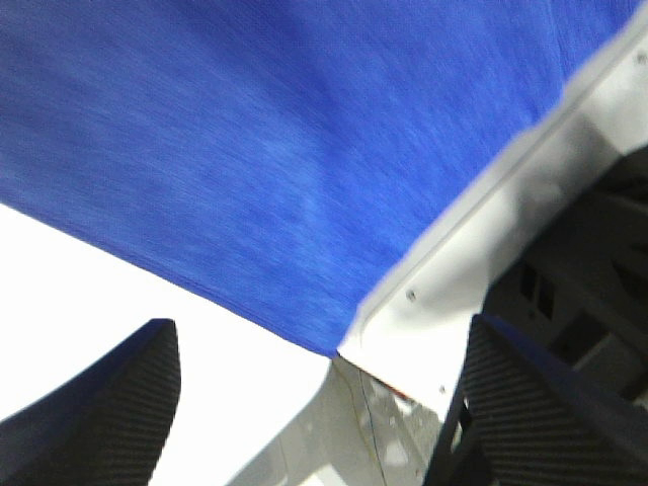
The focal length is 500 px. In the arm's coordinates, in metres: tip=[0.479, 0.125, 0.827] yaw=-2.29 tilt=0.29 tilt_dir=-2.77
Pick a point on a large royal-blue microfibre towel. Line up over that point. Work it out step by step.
Large royal-blue microfibre towel: at (253, 153)
Going straight down, the gripper lands at: (260, 194)
Offset right in the picture ≈ -0.002 m
Offset up in the picture ≈ 0.017 m
Picture right, in the arm's axes = (cos(yaw), sin(yaw)) = (cos(-2.29), sin(-2.29)) = (-0.659, -0.752)
Picture up, in the arm's axes = (-sin(yaw), cos(yaw)) = (0.752, -0.659)
Move = offset right × picture right + offset up × picture up = -0.002 × (-0.659, -0.752) + 0.017 × (0.752, -0.659) = (0.014, -0.010) m
Target = tip + move = (0.479, 0.125) + (0.014, -0.010) = (0.493, 0.115) m
Distance to move = √(0.014² + (-0.010)²) = 0.017 m
Already lined up (within 0.02 m)? 0.017 < 0.02, so yes
